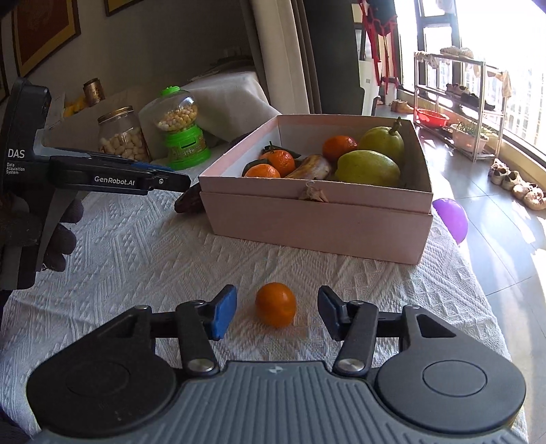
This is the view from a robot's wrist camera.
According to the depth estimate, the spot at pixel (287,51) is 51.4 centimeters from the camera.
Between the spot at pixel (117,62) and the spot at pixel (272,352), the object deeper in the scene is the spot at pixel (117,62).
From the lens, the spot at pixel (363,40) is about 106.7 centimeters away.
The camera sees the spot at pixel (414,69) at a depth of 191.9 centimeters.
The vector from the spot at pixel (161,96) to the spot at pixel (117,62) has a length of 108.7 centimeters.
